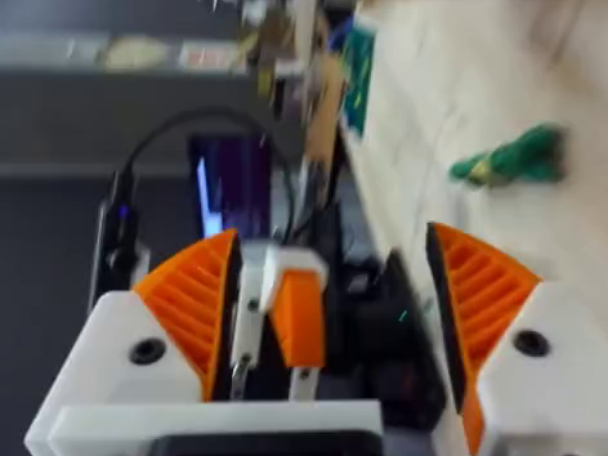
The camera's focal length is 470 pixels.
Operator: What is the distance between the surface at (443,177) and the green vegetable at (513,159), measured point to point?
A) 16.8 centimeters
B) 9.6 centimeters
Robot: A)
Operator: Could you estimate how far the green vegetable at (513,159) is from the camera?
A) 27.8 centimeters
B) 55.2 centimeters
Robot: A)
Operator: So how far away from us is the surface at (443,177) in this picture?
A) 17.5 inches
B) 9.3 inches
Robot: A)
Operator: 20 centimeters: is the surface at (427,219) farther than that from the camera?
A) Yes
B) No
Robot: A)
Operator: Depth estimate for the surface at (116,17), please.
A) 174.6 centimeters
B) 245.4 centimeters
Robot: B)
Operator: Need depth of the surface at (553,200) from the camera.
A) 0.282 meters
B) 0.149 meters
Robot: A)
